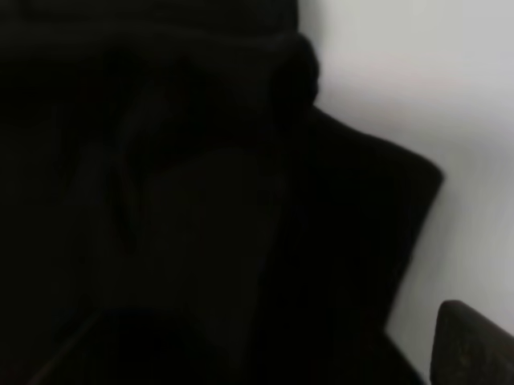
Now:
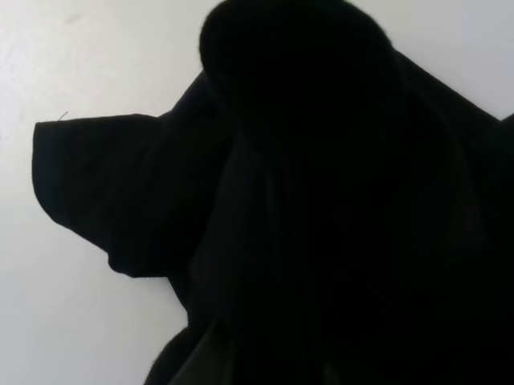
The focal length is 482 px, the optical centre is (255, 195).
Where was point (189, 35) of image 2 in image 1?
out of view
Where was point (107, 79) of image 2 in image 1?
out of view
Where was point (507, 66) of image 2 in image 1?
out of view
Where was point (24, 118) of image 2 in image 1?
out of view
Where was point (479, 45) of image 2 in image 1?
out of view
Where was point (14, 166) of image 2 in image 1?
out of view
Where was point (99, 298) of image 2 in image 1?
out of view
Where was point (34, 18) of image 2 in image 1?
out of view
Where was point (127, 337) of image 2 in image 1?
out of view
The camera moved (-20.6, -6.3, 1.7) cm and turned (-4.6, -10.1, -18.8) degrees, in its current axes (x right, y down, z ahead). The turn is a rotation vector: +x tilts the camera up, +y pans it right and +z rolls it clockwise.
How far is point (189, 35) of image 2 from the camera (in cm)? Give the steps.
In image 1: out of view, so can't triangulate
Depth: about 25.2 cm
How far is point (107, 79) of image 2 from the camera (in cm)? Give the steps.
In image 1: out of view, so can't triangulate
Depth: about 26.2 cm
